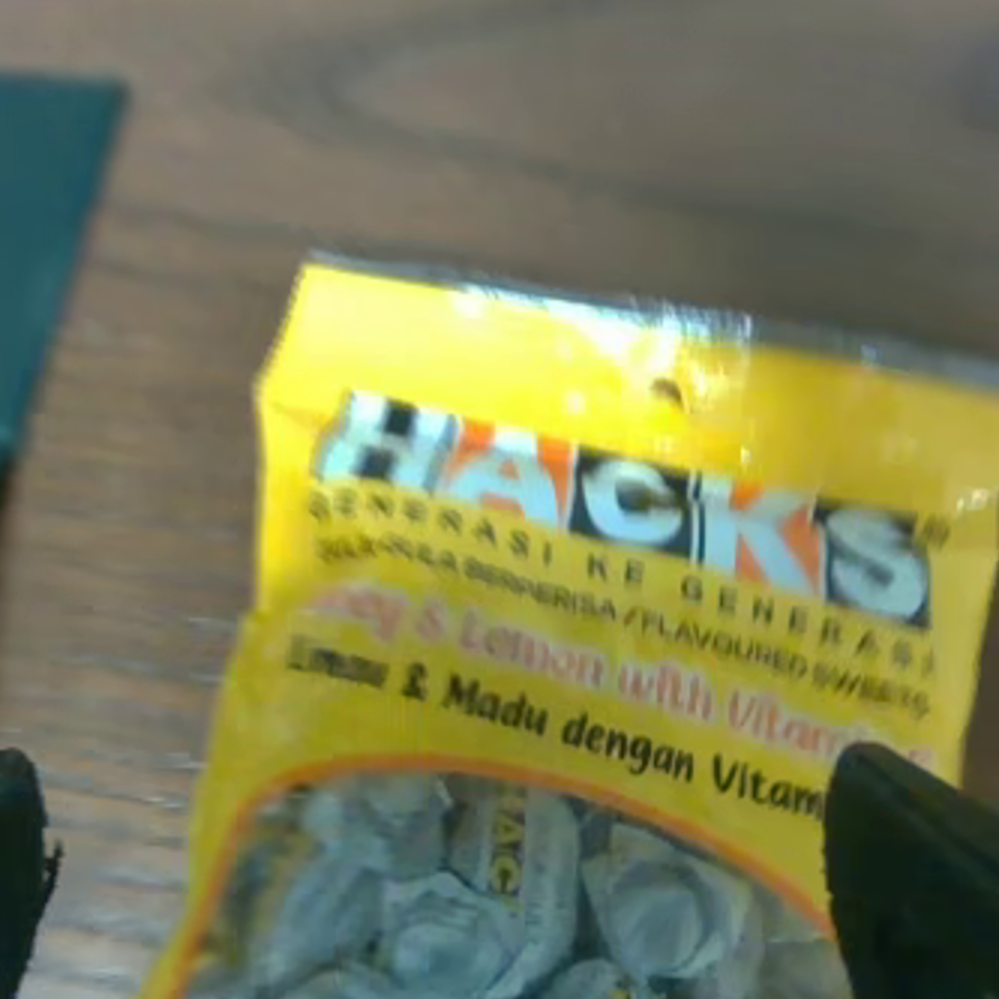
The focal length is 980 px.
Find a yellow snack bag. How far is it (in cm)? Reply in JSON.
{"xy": [631, 544], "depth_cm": 13.5}
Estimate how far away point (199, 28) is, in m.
0.202
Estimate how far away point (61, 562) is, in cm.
16.5
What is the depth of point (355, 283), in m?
0.161
